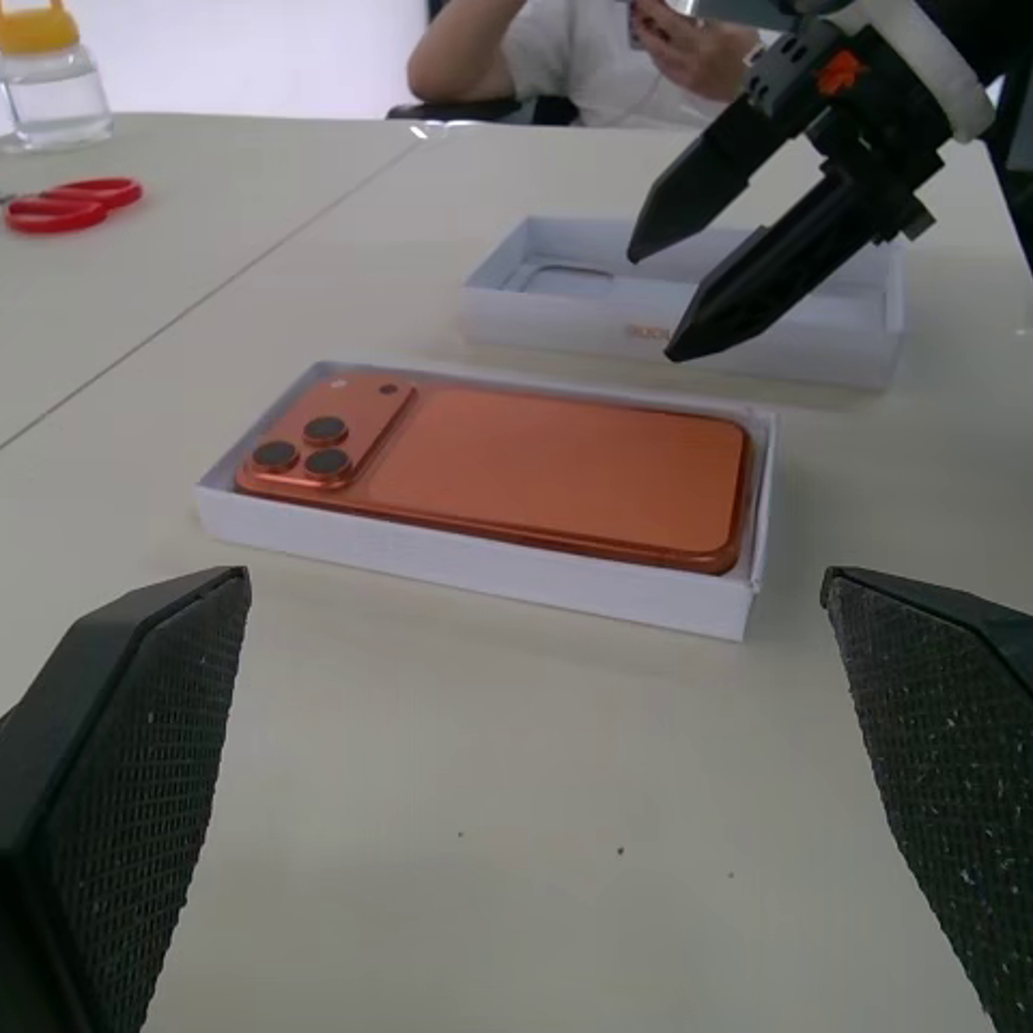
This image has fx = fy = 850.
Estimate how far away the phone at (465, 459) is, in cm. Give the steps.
Actual size ≈ 15.3 cm
Opposite edges: (268, 430), (745, 500)
Size in pixels = sqrt((745 - 268)^2 + (500 - 430)^2) = 482 px
Distance = focal length * actual size / size in pixels = 850 * 15.3 / 482 = 27.0 cm
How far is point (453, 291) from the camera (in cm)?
42.1
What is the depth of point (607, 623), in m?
0.236
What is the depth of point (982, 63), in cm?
23.7
